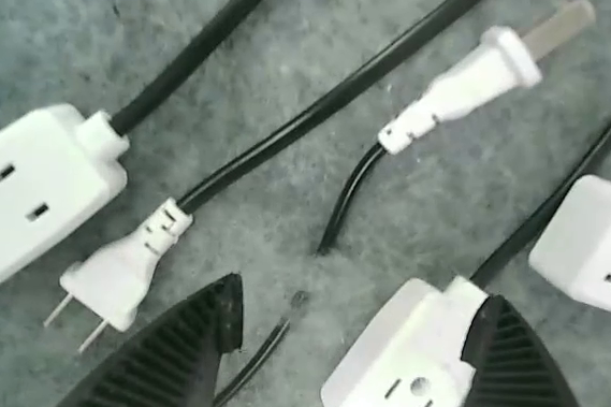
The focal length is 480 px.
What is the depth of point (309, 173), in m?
0.138
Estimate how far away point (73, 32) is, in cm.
13.0
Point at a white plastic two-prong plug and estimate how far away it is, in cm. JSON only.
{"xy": [500, 66], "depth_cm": 12.8}
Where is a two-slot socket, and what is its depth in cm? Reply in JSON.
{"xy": [6, 173], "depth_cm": 12.8}
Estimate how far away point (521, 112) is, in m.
0.133
